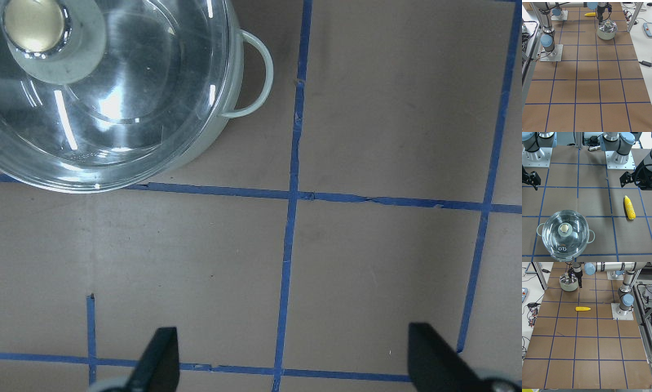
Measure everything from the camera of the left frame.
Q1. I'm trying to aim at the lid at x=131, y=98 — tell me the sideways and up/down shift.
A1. Left: 12.8 centimeters / up: 12.4 centimeters.

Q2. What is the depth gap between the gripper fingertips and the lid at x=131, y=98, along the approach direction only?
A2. 18.8 centimeters.

